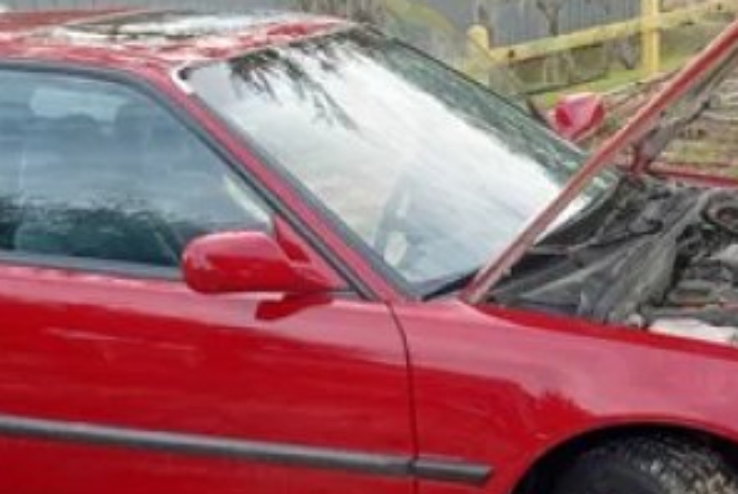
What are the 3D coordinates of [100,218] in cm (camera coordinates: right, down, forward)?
(-65, -7, 378)

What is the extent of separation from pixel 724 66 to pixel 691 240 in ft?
2.33

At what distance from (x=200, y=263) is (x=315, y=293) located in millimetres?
278

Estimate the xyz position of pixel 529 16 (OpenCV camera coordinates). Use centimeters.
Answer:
(193, -276, 1823)

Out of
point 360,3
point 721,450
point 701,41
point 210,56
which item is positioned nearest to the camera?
point 721,450

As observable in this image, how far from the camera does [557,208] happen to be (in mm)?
3424

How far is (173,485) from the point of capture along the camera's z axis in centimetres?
369

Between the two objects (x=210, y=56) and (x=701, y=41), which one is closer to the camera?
(x=210, y=56)

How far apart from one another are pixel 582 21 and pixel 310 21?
569 inches

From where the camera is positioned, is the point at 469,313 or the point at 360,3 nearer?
the point at 469,313

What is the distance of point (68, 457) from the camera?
379 centimetres

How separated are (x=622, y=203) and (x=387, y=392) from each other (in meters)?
1.06

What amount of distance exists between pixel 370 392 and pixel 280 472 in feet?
1.08

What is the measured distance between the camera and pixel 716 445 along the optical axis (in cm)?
321

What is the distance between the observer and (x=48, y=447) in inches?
150

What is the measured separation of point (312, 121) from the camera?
385cm

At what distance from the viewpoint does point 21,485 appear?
3.89m

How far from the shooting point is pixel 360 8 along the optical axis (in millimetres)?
11294

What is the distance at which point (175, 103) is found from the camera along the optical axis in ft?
12.1

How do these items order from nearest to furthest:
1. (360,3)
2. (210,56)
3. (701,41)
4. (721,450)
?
(721,450), (210,56), (360,3), (701,41)

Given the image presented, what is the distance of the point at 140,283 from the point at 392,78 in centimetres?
102

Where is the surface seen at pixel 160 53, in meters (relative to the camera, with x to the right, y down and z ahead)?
(-0.52, -0.48, 3.89)

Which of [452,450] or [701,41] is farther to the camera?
[701,41]
